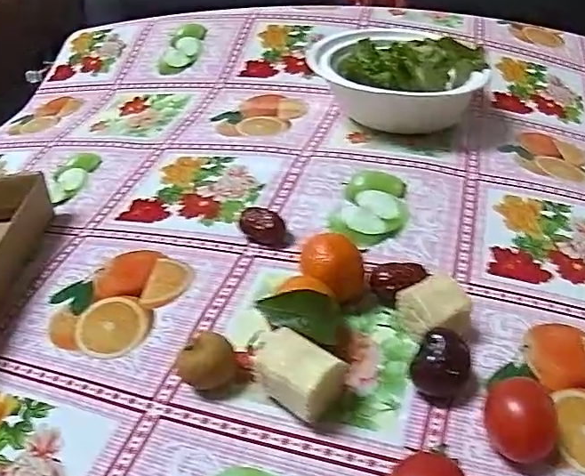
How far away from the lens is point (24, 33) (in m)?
1.583

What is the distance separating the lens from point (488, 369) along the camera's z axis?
0.812ft

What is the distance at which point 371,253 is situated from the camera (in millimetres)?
324

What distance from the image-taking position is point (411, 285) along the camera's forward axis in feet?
0.906

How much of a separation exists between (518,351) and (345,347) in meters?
0.089

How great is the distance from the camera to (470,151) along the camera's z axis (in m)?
0.419

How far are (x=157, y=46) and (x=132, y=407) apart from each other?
19.08 inches

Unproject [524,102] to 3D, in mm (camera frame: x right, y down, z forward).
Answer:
(223, -143, 492)

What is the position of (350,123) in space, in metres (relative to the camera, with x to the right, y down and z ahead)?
(0.051, -0.101, 0.471)

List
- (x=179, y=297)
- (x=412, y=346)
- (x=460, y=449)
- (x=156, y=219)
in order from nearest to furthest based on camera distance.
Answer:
1. (x=460, y=449)
2. (x=412, y=346)
3. (x=179, y=297)
4. (x=156, y=219)

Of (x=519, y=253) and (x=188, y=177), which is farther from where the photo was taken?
(x=188, y=177)

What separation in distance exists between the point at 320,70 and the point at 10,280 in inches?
11.03

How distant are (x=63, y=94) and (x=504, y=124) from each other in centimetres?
47.0

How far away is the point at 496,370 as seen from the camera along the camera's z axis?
9.69 inches

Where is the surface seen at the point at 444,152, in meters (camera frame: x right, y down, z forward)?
(0.118, -0.071, 0.417)

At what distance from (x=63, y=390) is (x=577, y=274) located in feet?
0.981

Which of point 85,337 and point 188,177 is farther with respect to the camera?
point 188,177

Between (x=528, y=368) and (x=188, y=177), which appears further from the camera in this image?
(x=188, y=177)

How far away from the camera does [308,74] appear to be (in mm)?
543

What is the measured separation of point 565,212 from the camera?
352 mm

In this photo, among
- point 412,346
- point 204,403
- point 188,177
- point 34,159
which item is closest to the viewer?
point 204,403

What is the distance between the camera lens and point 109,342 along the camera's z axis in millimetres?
275

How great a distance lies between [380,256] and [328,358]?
11.3cm
